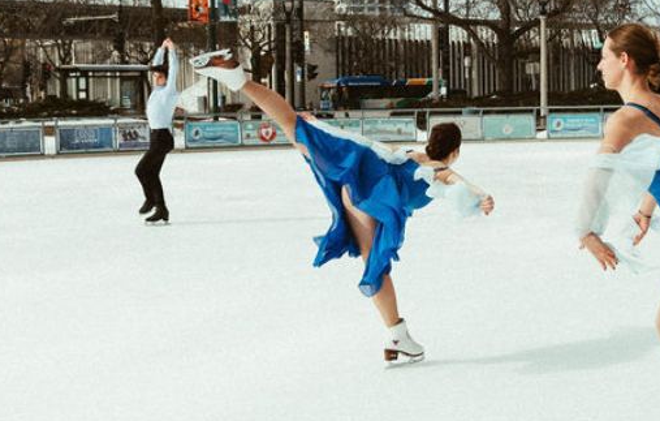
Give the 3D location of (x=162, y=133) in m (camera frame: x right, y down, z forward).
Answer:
(-1.97, -0.91, 12.58)

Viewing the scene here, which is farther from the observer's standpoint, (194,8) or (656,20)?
(656,20)

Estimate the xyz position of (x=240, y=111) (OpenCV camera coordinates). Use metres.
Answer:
(-3.55, -3.95, 42.10)

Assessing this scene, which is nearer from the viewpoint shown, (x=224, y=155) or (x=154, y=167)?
(x=154, y=167)

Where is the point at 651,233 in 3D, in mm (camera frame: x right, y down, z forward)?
(3394, 252, 10970)

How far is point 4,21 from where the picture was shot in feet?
204

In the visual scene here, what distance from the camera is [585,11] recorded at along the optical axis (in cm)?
3550

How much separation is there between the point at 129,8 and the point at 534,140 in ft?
88.3

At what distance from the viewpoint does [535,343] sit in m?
6.16

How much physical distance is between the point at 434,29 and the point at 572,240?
28.7 metres

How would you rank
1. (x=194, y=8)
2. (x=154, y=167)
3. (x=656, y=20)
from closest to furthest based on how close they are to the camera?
(x=154, y=167) → (x=194, y=8) → (x=656, y=20)

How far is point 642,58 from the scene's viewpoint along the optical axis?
157 inches

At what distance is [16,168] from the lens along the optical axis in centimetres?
2350

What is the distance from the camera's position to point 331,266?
9.25 metres

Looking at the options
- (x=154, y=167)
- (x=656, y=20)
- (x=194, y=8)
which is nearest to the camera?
(x=154, y=167)

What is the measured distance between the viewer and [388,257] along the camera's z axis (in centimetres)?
557

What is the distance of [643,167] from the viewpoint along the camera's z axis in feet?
12.3

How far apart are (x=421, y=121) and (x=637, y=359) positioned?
28181mm

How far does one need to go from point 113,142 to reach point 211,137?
2523 millimetres

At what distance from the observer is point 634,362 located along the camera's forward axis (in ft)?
18.5

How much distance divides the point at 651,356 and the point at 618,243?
6.34ft

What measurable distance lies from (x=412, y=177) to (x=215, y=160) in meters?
19.2

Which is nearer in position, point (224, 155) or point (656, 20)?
point (224, 155)
